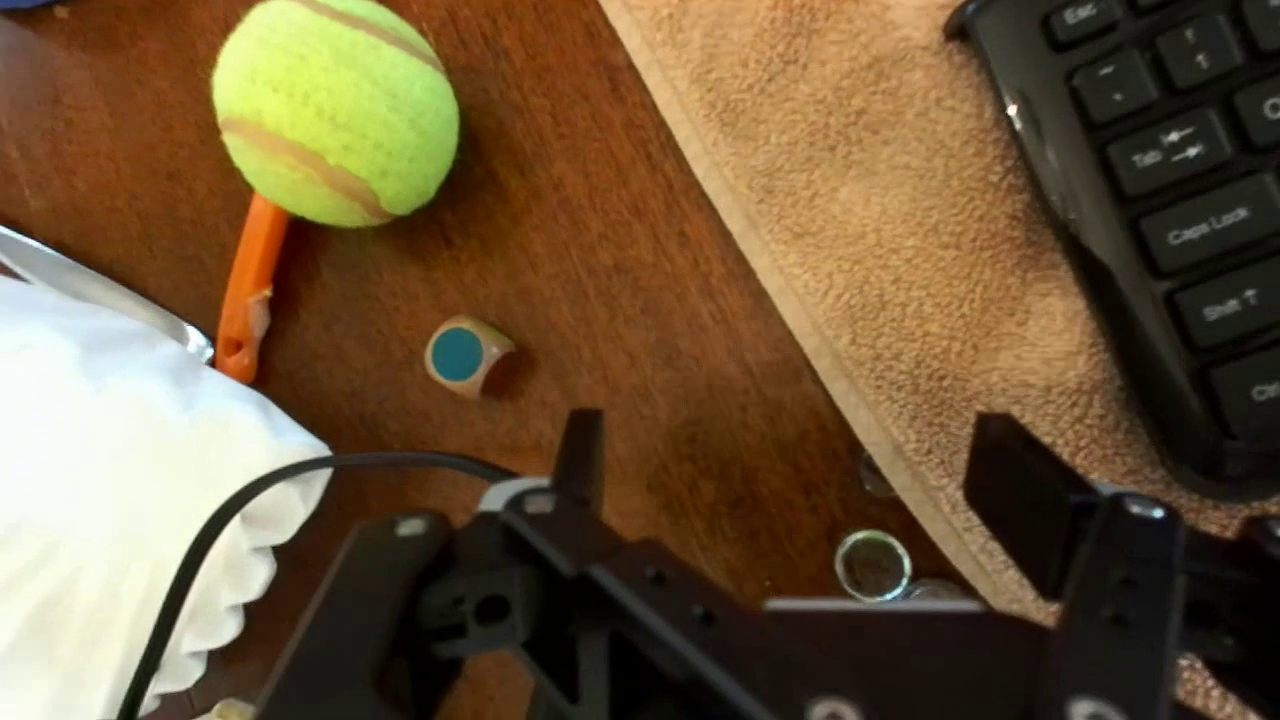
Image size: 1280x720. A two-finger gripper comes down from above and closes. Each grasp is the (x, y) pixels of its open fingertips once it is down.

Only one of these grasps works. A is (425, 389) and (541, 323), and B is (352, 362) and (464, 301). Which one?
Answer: A

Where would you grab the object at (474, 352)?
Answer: [[429, 324], [537, 396]]

